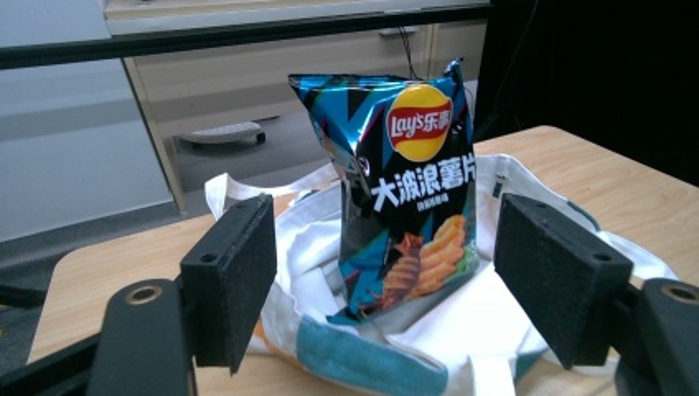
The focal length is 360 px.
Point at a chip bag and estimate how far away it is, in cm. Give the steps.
Position in the image: (389, 119)
Endpoints: (375, 75), (412, 298)
Apparent size = √((412 − 375)² + (298 − 75)²) = 226 px
Actual size ≈ 17.7 cm
Depth = focal length × actual size / apparent size = 360 × 17.7 / 226 = 28.2 cm
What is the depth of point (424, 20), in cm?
111.2
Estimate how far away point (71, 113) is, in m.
1.08
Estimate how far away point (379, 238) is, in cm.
26.3
